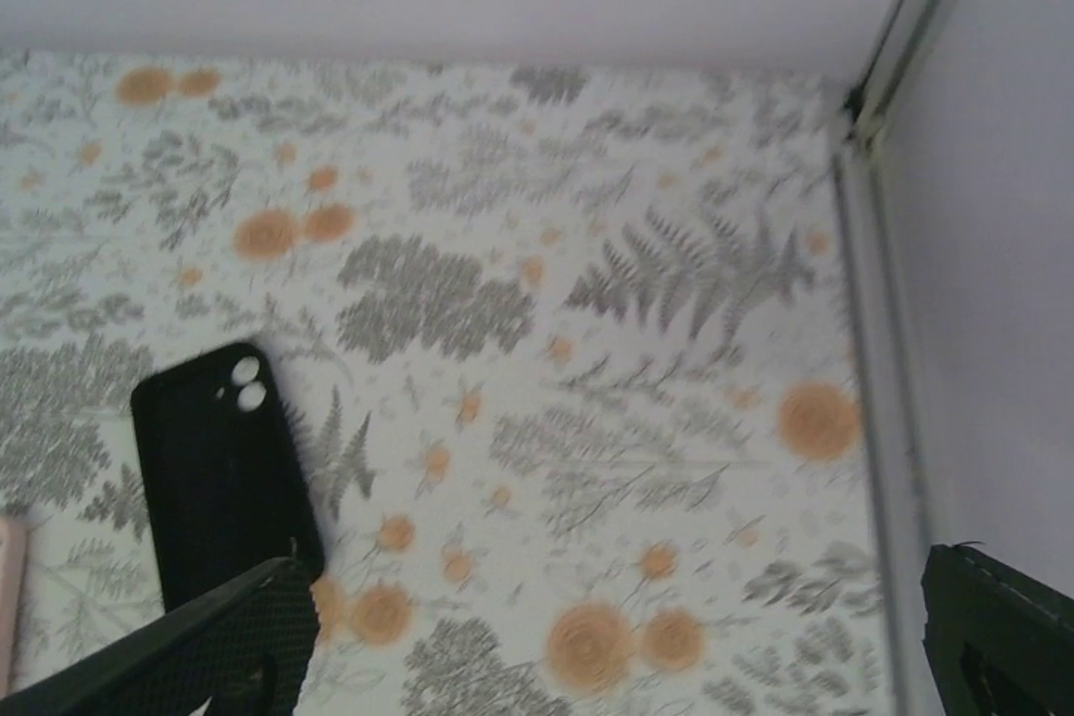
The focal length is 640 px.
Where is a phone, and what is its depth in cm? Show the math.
Position in the image: (223, 478)
Edges: (145, 489), (296, 456)
Span in pixels = √((296 - 145)² + (489 - 456)²) = 155 px
Physical span ≈ 8.3 cm
Distance = focal length · physical span / span in pixels = 640 · 8.3 / 155 = 34.3 cm
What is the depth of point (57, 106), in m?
0.462
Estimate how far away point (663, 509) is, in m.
0.340
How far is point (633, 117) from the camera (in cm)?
45.6
